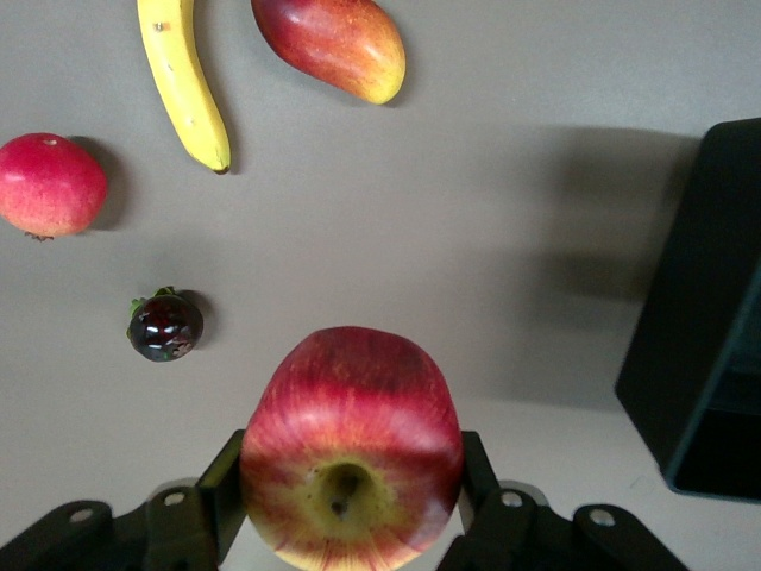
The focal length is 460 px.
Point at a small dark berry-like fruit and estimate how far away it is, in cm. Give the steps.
Position in the image: (163, 328)
Edge pixels: (150, 297), (180, 357)
Span in the image = √((180 − 150)² + (357 − 297)²) = 67 px
Real span ≈ 5.8 cm
Depth = focal length × real span ÷ span in the image = 460 × 5.8 ÷ 67 = 39.8 cm
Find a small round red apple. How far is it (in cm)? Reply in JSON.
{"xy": [353, 451], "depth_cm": 12.2}
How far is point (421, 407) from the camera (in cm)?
12.9
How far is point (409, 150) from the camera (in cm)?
38.2
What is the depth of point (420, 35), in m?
0.353
